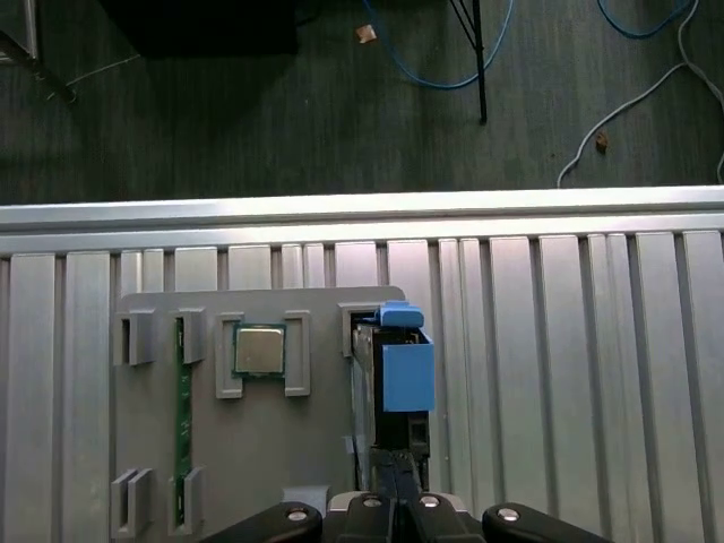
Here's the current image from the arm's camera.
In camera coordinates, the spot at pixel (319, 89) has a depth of 46.4 in.
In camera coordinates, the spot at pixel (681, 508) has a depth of 13.1 in.
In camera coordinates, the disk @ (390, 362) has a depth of 6.8 in.
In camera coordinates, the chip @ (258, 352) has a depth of 12.1 in.
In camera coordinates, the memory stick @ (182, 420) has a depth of 11.6 in.
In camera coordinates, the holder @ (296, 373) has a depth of 12.2 in.
